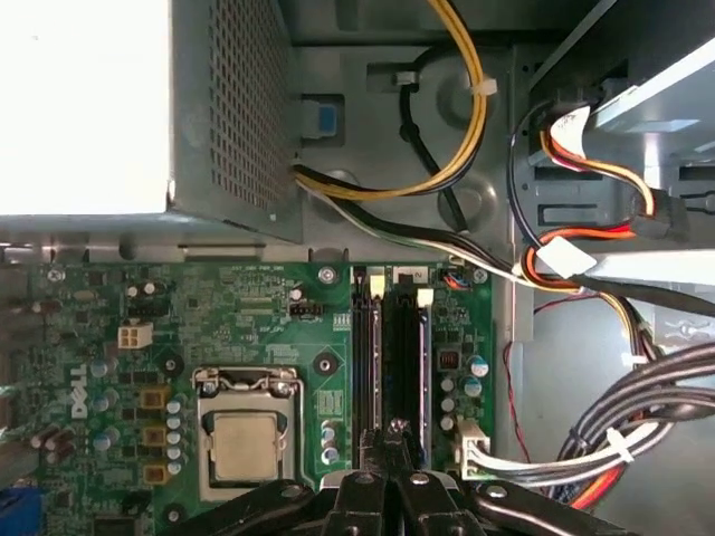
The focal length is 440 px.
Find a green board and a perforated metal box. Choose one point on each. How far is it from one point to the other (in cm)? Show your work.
Green board: pixel (227, 317), depth ~ 21.7 cm
Perforated metal box: pixel (148, 114), depth ~ 7.1 cm
Difference in the image plane ~ 5.6 cm
Depth difference = 21.7 - 7.1 = 14.6 cm
Total distance = sqrt(difference in the image plane**2 + depth difference**2) = sqrt(5.6**2 + 14.6**2) = 15.6 cm
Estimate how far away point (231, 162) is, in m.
0.10
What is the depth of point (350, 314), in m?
0.21
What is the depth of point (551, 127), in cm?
16.8
